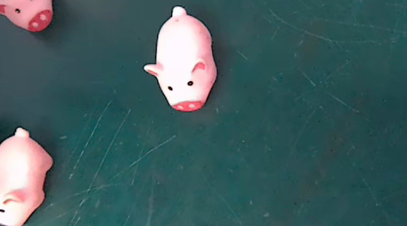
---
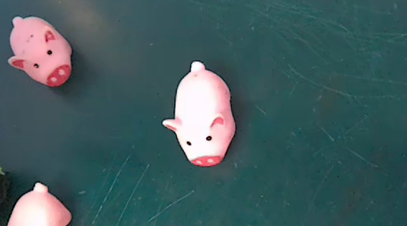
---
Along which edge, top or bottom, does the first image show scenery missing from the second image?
bottom

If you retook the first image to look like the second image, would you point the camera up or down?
up

